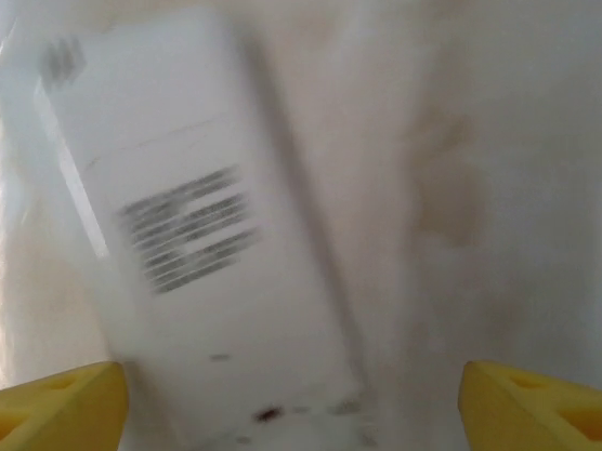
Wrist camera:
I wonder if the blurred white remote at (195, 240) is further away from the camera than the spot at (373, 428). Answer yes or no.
No
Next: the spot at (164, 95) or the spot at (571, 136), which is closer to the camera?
The spot at (164, 95)
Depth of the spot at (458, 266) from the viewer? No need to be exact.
About 5 in
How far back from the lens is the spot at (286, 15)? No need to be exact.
About 4 in
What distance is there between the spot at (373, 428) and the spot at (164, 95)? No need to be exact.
About 4 in
